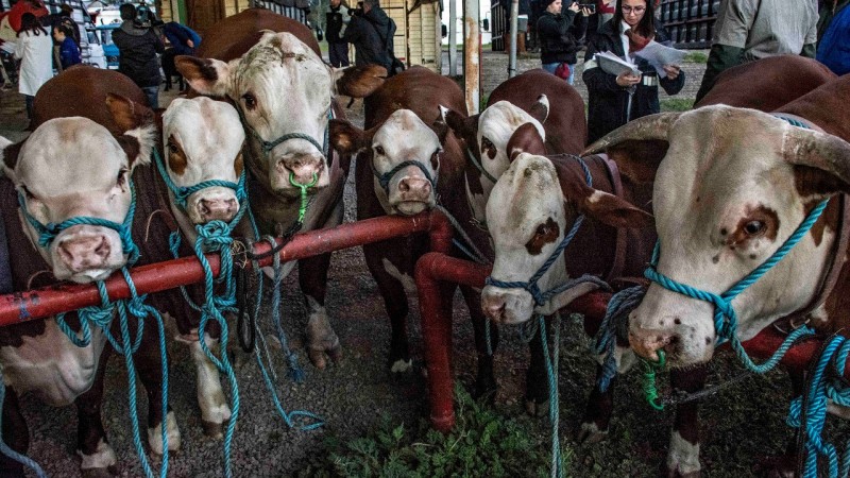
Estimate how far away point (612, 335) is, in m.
2.090
